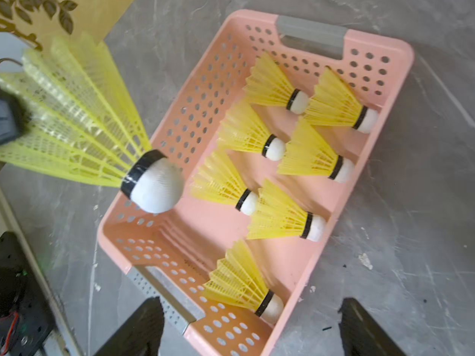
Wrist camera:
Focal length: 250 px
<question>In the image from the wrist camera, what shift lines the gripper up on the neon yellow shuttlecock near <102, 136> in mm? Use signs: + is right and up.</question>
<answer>-55, 55</answer>
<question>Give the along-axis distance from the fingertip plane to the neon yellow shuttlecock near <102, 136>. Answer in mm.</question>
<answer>28</answer>
